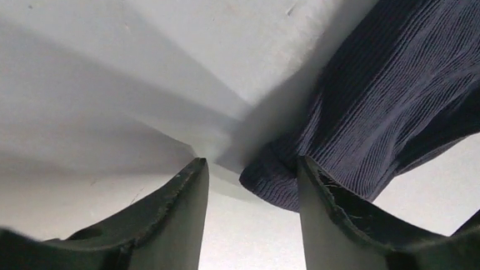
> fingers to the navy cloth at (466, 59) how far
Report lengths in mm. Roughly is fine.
~111 millimetres
